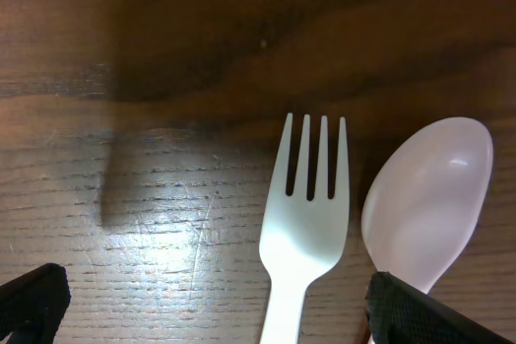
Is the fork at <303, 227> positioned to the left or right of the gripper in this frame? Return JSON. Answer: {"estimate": "right"}
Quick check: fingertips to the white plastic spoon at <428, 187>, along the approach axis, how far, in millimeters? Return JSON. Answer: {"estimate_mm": 13}
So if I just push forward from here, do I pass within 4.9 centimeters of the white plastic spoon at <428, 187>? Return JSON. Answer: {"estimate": false}
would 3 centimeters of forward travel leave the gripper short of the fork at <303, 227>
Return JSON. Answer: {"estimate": false}
